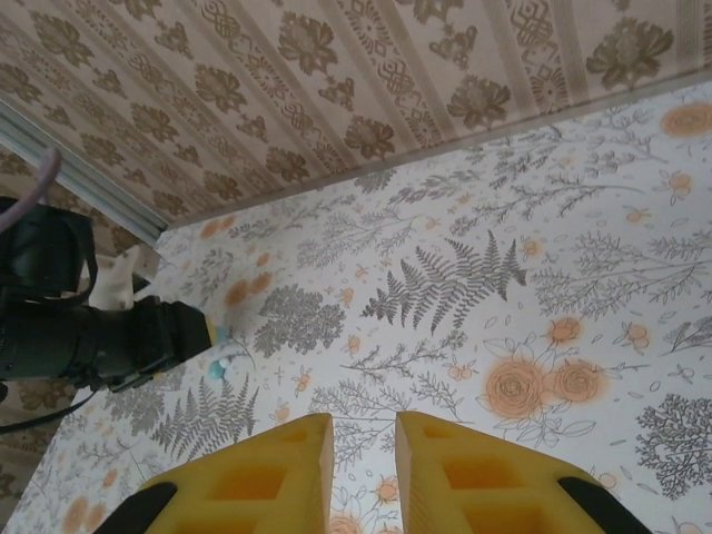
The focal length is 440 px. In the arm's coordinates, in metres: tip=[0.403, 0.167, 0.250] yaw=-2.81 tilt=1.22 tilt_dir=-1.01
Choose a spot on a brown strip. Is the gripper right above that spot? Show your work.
Brown strip: pixel (570, 47)
Going straight down, the gripper lands: below the picture
Gap right in the picture: about 0.133 m
Gap up in the picture: about 0.386 m
Picture right, in the arm's axes = (cos(yaw), sin(yaw)) = (cos(-2.81), sin(-2.81)) = (-0.946, -0.326)
Picture up, in the arm's axes = (-sin(yaw), cos(yaw)) = (0.326, -0.946)
Move = gap right * picture right + gap up * picture up = 0.133 * (-0.946, -0.326) + 0.386 * (0.326, -0.946) = (0.000, -0.409) m
Target = tip + move = (0.403, 0.167) + (0.000, -0.409) = (0.403, -0.242) m
Length of the move = sqrt(0.000^2 + (-0.409)^2) = 0.409 m
Lined up (within 0.02 m)? 0.409 >= 0.02, so no
